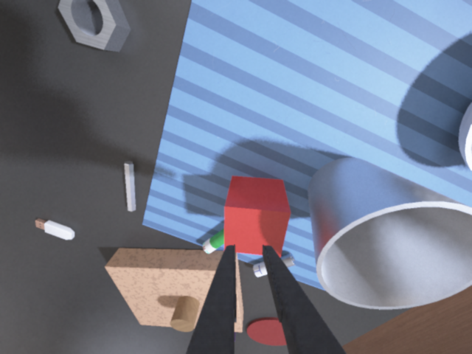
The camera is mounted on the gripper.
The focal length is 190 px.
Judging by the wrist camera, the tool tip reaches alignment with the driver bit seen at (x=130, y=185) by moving up.
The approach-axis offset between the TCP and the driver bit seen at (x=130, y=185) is 9.0 centimetres.
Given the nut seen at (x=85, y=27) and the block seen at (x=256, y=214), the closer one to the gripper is the block.
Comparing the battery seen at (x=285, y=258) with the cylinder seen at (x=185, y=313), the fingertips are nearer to the battery.
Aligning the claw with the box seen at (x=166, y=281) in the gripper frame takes 9.0 centimetres left and 10.7 centimetres down.
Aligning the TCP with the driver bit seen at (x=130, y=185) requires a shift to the left.
